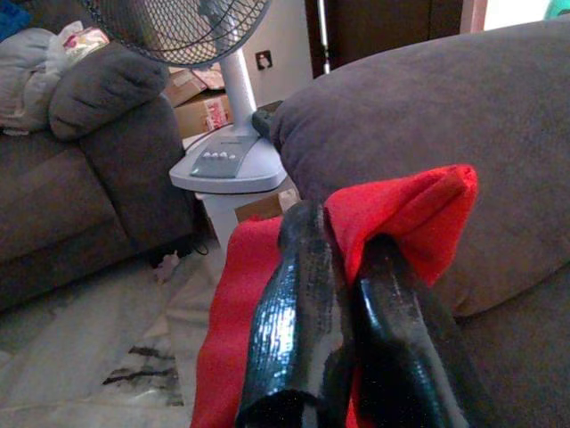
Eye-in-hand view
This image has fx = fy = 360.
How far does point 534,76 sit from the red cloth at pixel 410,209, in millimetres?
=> roughly 326 millimetres
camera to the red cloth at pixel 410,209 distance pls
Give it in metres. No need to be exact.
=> About 0.07 metres from the camera.
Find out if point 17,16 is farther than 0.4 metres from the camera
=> yep
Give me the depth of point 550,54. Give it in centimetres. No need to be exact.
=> It's roughly 33 centimetres from the lens.
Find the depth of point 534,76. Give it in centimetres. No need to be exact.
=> It's roughly 31 centimetres from the lens.
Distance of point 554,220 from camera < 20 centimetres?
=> nope
